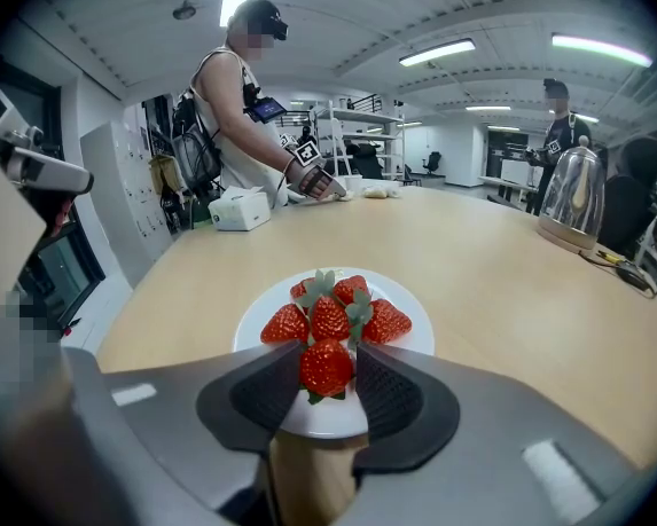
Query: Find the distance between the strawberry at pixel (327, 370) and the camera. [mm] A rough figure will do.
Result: 97 mm.
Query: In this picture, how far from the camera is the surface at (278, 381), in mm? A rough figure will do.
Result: 78 mm.
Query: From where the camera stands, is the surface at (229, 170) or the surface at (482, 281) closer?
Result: The surface at (482, 281).
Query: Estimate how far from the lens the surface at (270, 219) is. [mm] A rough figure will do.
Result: 447 mm.
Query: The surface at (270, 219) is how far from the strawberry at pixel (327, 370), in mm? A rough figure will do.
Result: 426 mm.
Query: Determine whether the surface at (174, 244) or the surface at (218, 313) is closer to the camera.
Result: The surface at (218, 313).
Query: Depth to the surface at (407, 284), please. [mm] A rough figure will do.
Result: 173 mm.
